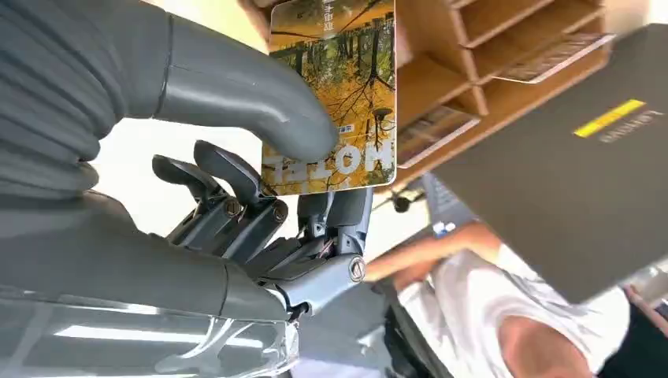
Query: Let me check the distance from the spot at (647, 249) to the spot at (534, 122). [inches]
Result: Approx. 7.7in
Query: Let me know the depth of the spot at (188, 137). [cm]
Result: Approx. 30.7cm
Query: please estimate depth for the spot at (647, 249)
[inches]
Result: Approx. 10.0in
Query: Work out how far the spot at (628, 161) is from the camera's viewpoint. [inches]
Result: Approx. 12.4in
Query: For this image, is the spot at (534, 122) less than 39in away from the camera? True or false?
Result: True
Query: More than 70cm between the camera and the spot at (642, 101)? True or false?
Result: False
